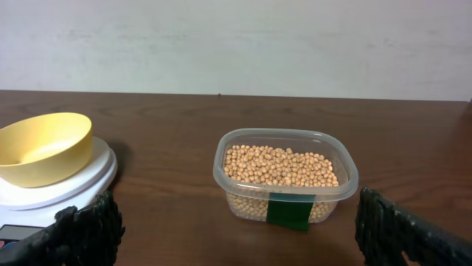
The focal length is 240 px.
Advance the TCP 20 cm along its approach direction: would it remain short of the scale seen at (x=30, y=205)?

No.

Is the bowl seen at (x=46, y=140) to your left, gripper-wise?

Yes.

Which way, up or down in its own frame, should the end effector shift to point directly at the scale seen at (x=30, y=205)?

Down.

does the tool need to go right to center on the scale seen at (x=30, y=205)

No.

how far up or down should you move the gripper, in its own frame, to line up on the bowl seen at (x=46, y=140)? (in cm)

8.0 cm down.

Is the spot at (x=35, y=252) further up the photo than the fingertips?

No.

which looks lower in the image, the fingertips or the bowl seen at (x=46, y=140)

The fingertips.

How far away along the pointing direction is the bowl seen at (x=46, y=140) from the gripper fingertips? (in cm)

22.7 cm.

